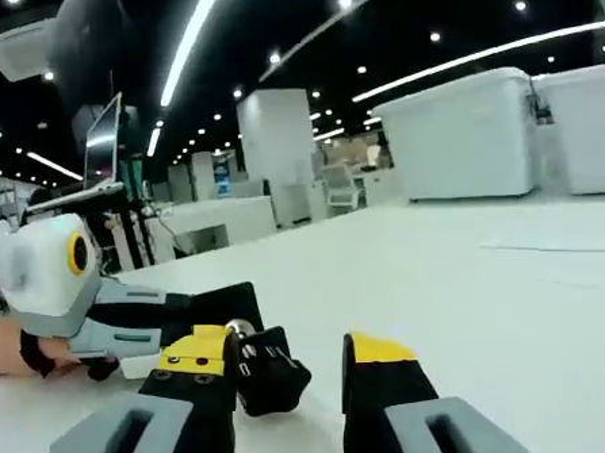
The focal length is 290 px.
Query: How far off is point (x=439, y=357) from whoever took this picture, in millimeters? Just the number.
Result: 156
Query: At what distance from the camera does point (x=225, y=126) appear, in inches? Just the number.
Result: 190.2
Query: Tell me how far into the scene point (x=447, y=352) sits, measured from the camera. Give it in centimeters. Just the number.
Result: 15.9
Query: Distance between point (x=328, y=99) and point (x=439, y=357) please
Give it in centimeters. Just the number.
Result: 539.0
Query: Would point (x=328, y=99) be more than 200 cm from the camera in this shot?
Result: yep
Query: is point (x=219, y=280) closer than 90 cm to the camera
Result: yep
